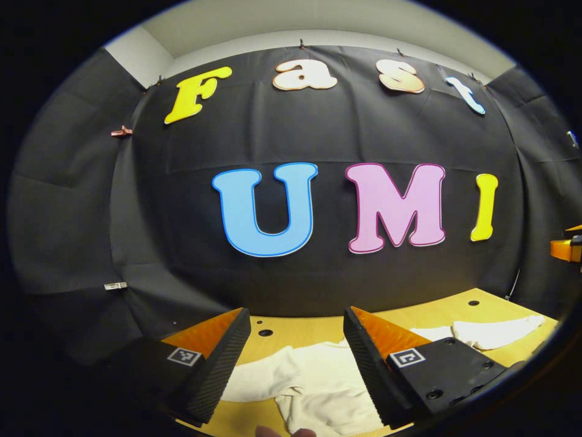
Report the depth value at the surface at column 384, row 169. I'd say 558 millimetres.
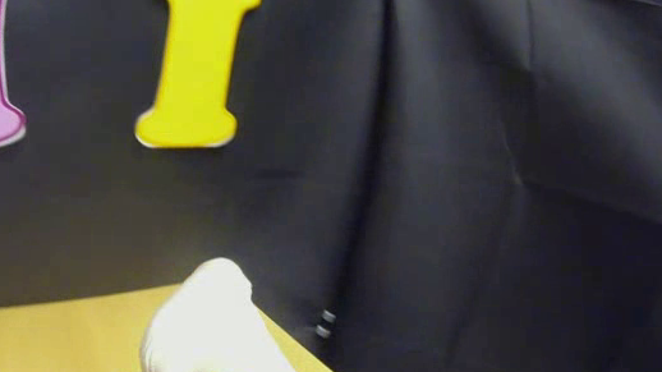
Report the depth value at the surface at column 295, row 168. I'd say 771 millimetres.
